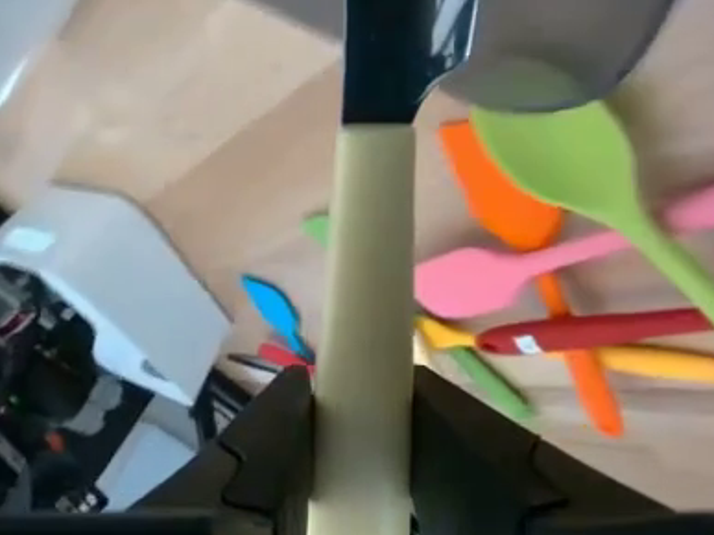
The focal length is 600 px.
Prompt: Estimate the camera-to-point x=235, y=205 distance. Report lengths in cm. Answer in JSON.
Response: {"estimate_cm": 38}

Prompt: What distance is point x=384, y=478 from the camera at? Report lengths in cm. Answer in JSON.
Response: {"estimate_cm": 9}

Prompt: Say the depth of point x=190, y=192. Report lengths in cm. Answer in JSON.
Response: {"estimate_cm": 39}

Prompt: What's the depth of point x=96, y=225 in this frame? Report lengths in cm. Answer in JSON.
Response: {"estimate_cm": 42}

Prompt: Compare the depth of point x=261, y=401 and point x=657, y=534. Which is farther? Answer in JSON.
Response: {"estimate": "point x=261, y=401"}

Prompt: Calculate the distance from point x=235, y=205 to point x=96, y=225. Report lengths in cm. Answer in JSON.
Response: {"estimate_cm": 12}

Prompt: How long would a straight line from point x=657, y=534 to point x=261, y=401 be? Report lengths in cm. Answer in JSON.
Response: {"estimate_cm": 6}

